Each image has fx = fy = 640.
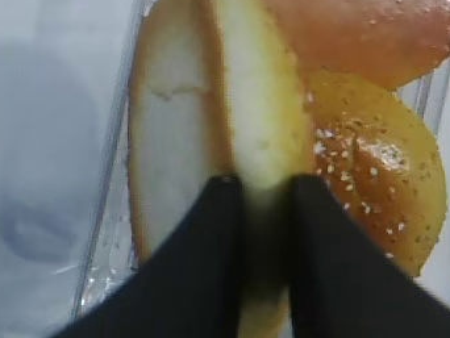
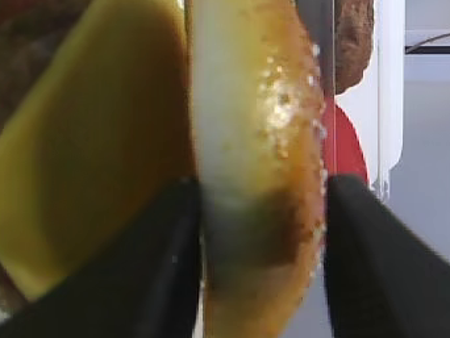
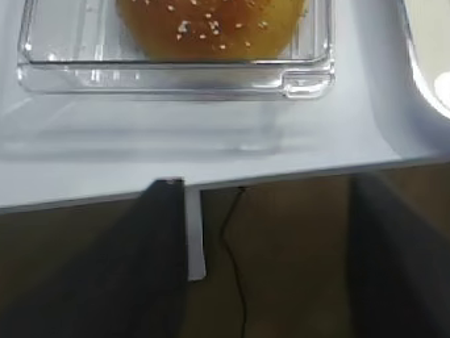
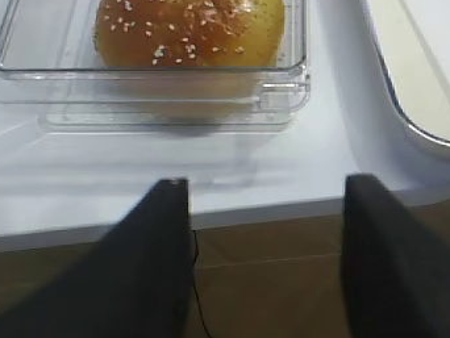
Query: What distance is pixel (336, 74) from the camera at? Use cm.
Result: 31.2 cm
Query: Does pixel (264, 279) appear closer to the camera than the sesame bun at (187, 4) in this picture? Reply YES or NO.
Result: NO
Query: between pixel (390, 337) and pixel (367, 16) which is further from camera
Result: pixel (367, 16)
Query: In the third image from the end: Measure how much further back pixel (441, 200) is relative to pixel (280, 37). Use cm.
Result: 167.8 cm
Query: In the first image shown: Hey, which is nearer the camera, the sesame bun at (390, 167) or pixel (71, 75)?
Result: the sesame bun at (390, 167)
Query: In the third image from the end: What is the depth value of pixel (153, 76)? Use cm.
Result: 15.3 cm
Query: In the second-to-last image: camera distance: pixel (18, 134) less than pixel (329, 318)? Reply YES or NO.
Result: YES
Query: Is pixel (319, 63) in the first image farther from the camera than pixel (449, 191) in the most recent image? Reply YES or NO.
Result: NO
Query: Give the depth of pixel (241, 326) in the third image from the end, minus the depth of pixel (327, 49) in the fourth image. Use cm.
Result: -19.7 cm
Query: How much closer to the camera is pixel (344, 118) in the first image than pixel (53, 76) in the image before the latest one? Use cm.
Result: 11.4 cm
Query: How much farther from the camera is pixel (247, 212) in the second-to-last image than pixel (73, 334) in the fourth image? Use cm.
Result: 104.0 cm
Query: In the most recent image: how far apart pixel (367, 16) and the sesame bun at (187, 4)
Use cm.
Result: 8.7 cm
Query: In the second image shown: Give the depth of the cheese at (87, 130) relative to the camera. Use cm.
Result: 13.5 cm
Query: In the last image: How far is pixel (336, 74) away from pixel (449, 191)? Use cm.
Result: 7.7 cm
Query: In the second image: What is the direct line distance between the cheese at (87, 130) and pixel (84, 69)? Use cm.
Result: 1.3 cm
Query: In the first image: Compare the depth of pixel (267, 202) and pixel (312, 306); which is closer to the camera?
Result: pixel (312, 306)
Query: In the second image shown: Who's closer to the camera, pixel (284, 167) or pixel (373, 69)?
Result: pixel (284, 167)
